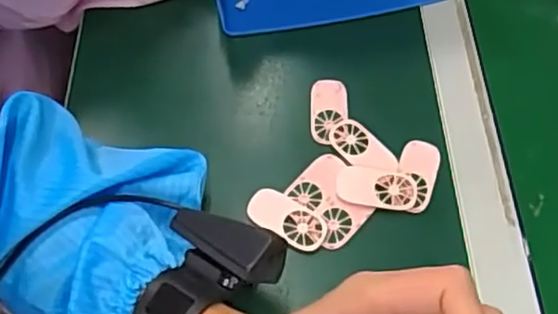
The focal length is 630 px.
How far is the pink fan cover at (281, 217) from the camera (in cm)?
44.4
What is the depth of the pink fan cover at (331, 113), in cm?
49.7
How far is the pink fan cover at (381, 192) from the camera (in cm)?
45.6
